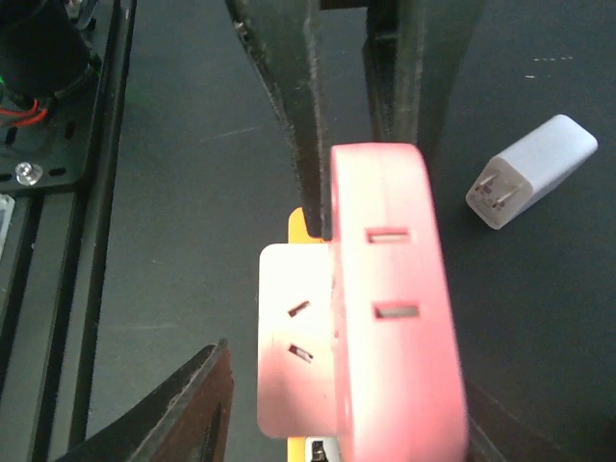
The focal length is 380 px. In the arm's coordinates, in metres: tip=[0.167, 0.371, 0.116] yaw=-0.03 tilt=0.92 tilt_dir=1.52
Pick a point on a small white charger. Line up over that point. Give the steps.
Small white charger: at (537, 163)
Going straight down, the gripper lands at: (315, 363)
Offset right in the image: about 0.117 m
Offset up in the image: about 0.105 m
Image right, in the arm's axes = (cos(yaw), sin(yaw)) = (cos(-0.03), sin(-0.03)) = (1.000, -0.030)
Image up, in the arm's axes = (-sin(yaw), cos(yaw)) = (0.030, 1.000)
Move = offset right * image right + offset up * image up = 0.117 * (1.000, -0.030) + 0.105 * (0.030, 1.000) = (0.120, 0.101) m
Target = tip + move = (0.167, 0.371) + (0.120, 0.101) = (0.287, 0.472) m
Length of the move = sqrt(0.120^2 + 0.101^2) = 0.157 m
Lined up before moving (within 0.02 m)? 0.157 >= 0.02, so no
